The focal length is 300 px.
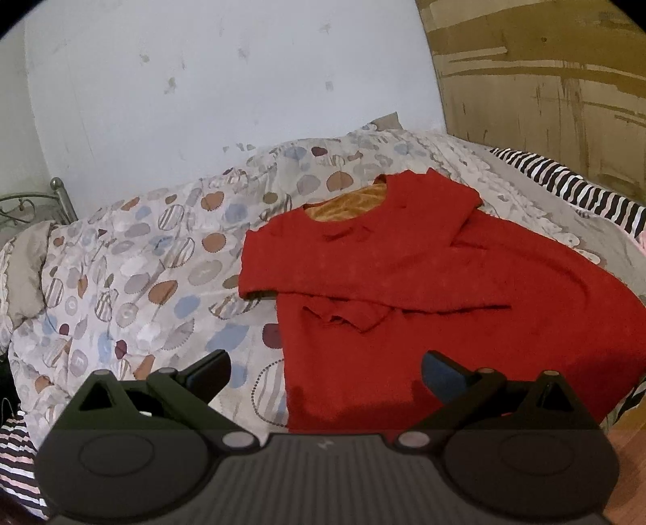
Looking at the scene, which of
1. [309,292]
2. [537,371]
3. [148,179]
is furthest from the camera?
[148,179]

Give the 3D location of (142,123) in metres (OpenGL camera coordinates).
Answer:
(-0.994, 0.850, -1.230)

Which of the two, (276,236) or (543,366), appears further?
(276,236)

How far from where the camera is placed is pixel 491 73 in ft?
2.943

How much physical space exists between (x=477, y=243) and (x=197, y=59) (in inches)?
62.24

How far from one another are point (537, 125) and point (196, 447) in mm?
1269

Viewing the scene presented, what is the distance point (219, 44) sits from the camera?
1098mm

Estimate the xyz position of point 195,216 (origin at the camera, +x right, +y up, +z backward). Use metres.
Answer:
(-0.305, 0.151, -0.641)

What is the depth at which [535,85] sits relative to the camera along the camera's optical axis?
0.706m

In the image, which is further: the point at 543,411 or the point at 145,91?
the point at 145,91

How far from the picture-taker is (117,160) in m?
1.294

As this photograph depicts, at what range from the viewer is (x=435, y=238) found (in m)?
0.399

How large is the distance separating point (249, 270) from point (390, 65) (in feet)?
4.864

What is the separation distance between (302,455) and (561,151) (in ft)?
3.893

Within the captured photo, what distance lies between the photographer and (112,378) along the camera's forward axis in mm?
77

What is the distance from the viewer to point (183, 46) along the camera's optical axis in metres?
1.056

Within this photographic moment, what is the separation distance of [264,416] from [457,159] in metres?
0.691

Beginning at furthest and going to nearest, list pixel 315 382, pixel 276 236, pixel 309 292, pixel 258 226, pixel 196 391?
pixel 258 226 > pixel 276 236 > pixel 309 292 > pixel 315 382 > pixel 196 391

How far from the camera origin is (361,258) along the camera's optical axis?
1.275ft

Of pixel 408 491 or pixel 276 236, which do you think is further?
pixel 276 236

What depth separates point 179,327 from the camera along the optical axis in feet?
1.345

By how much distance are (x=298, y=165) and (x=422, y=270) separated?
0.492m

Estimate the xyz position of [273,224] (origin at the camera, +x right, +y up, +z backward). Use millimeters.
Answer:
(-101, 107, -557)
